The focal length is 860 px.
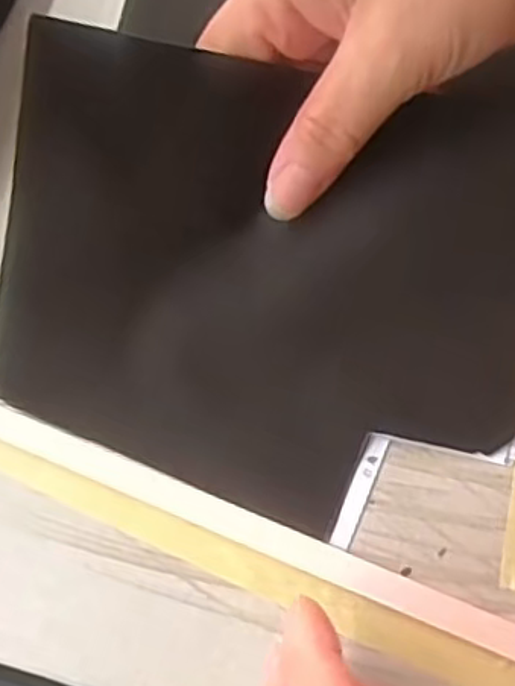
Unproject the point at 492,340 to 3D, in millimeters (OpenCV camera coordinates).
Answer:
(73, -1, 262)

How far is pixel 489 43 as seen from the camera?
9.35 inches

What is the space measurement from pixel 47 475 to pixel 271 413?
0.248ft

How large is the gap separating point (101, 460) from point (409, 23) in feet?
0.54

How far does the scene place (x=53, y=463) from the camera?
28.8 centimetres

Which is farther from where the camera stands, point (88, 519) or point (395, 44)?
point (88, 519)

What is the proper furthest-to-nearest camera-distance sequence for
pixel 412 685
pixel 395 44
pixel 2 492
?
pixel 2 492 > pixel 412 685 > pixel 395 44

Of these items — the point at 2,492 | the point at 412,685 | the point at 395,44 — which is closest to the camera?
the point at 395,44

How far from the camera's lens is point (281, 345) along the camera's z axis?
0.899ft

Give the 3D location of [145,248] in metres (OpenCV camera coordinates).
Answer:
(-0.035, -0.030, 0.276)

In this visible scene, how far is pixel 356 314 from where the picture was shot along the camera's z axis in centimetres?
26.8

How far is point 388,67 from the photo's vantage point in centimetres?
23.8

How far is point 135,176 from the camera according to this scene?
0.27m

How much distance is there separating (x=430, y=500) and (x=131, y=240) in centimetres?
12.6

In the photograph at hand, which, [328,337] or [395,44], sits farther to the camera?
[328,337]

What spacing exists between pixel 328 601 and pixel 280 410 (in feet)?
0.20

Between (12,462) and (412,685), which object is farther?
(12,462)

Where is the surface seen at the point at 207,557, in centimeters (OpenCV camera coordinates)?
(-1.5, 6.7, 27.6)

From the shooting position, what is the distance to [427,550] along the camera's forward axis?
26.8 cm

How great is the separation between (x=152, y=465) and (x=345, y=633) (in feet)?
0.26

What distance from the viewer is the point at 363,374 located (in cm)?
27.1

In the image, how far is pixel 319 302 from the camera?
270 mm

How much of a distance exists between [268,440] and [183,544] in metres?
0.04
